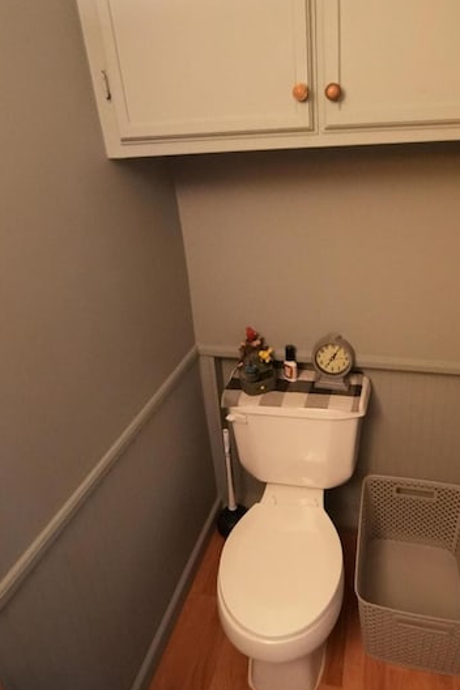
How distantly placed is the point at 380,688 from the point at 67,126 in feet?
5.97

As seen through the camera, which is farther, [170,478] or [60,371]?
[170,478]

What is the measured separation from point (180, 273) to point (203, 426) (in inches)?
25.3

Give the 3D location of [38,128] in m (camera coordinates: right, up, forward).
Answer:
(-0.40, 0.47, 0.93)

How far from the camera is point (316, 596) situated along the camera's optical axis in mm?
1203

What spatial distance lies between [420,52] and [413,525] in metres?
1.58

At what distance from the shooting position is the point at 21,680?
1052mm

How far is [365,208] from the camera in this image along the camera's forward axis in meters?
1.24

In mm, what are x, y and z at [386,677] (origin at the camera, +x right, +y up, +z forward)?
(508, -1029, 1408)

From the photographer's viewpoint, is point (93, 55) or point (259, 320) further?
point (259, 320)

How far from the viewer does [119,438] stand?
4.18ft

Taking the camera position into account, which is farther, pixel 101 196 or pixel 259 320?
pixel 259 320

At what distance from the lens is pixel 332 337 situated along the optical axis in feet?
4.74

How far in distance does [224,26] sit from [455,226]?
0.83 m

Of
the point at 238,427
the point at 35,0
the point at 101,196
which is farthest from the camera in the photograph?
the point at 238,427

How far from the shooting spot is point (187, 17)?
0.93 m

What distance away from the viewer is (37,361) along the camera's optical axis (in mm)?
989

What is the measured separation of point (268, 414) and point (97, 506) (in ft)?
1.74

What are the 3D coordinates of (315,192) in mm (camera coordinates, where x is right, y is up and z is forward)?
(278, 489, 1271)

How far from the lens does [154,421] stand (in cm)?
145

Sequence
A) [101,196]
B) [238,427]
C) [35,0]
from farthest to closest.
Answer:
1. [238,427]
2. [101,196]
3. [35,0]

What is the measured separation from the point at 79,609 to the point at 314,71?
4.64 feet

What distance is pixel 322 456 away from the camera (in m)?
1.40
